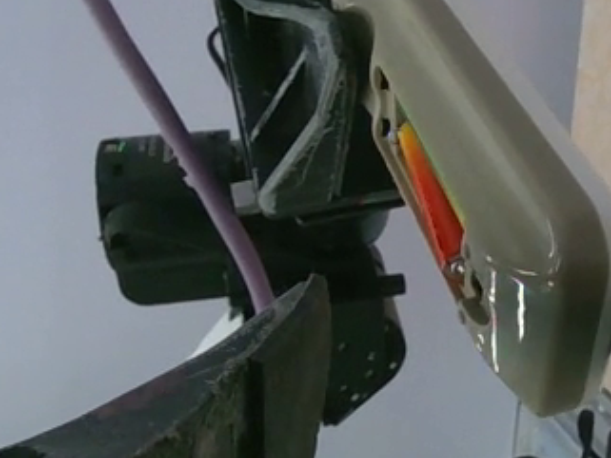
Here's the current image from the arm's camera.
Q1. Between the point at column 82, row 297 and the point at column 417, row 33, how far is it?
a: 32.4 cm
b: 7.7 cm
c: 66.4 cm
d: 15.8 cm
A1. c: 66.4 cm

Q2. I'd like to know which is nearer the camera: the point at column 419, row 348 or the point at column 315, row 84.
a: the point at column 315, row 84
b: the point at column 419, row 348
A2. a: the point at column 315, row 84

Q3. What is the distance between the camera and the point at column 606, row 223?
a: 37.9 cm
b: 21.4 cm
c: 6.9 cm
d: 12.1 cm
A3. d: 12.1 cm

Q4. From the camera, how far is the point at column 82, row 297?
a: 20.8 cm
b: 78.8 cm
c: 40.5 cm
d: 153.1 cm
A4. b: 78.8 cm

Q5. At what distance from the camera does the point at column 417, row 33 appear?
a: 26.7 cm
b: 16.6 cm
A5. b: 16.6 cm

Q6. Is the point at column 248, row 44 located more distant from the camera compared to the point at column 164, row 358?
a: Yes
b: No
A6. b: No

